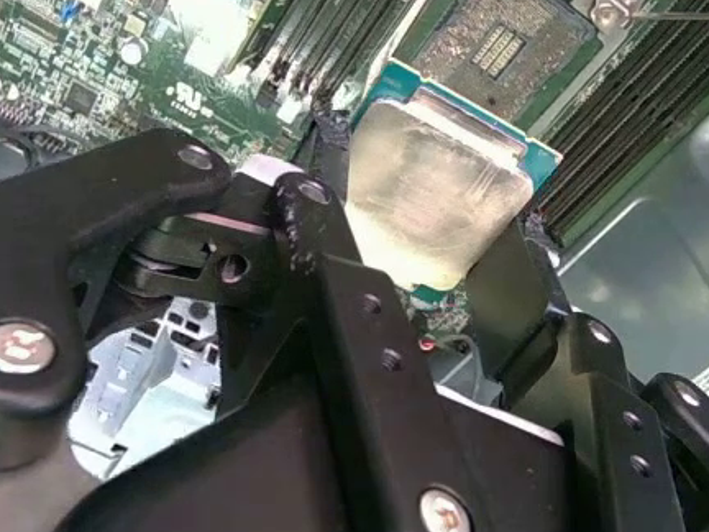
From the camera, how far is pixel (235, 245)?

4.1 in, roughly.

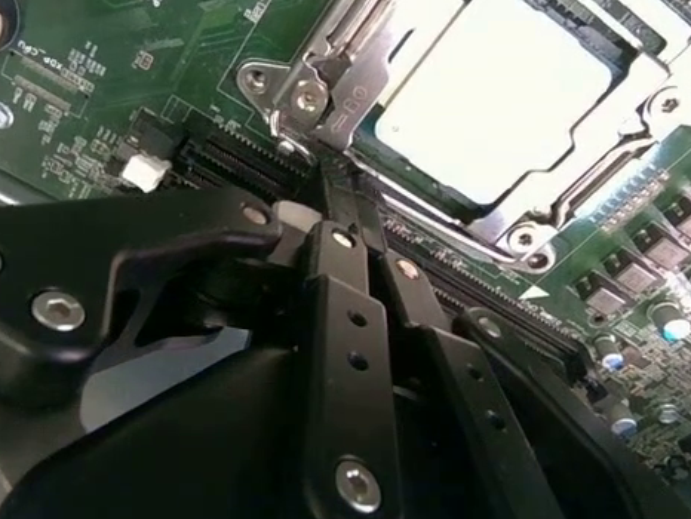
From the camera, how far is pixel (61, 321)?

2.6 in, roughly.

